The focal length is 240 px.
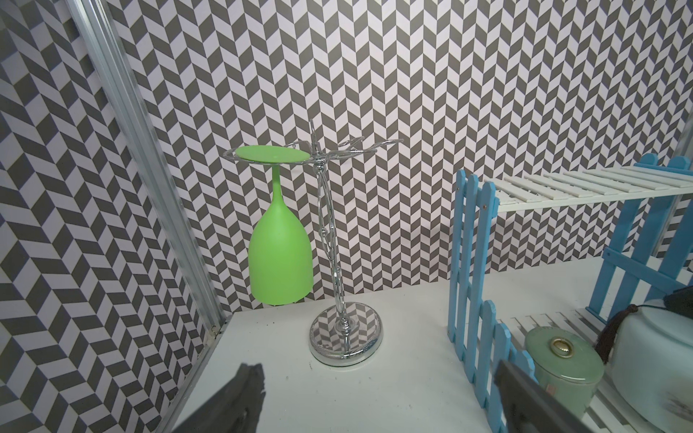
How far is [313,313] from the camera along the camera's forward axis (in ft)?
1.783

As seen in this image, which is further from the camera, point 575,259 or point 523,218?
point 575,259

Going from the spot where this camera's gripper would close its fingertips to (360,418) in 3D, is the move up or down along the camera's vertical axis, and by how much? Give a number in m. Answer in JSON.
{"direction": "down", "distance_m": 0.199}

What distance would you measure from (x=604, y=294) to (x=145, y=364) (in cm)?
81.5

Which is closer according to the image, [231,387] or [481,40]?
[231,387]

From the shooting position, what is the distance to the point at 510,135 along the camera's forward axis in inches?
20.45

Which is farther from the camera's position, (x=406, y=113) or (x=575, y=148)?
(x=575, y=148)

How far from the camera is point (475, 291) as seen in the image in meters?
0.325

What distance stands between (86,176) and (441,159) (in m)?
0.582

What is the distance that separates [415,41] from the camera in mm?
431

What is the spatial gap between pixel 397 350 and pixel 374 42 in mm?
514

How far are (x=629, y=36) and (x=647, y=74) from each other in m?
0.094

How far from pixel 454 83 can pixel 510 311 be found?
441mm

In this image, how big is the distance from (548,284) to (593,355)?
0.993 ft

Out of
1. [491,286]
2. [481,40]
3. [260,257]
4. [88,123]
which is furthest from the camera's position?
[491,286]

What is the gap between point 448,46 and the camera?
0.441m

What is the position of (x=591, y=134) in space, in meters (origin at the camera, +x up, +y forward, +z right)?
(0.209, 0.542, 0.497)

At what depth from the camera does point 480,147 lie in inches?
20.51

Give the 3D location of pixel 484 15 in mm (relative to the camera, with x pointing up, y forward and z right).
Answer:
(362, 430, 206)

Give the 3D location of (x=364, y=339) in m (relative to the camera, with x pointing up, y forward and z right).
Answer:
(-0.183, 0.445, -0.007)

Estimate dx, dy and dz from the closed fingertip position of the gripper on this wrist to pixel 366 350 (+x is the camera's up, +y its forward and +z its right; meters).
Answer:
(-0.145, 0.334, -0.003)

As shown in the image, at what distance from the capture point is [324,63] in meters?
0.424

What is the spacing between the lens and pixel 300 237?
312 millimetres

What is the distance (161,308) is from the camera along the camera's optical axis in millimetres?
434

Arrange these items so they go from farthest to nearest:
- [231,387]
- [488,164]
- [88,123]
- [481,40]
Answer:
[488,164] > [481,40] > [88,123] > [231,387]

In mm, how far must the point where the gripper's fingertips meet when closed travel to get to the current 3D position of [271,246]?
225

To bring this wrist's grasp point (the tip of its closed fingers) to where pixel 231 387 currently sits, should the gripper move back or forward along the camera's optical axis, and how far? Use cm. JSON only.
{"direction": "back", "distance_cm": 1.7}
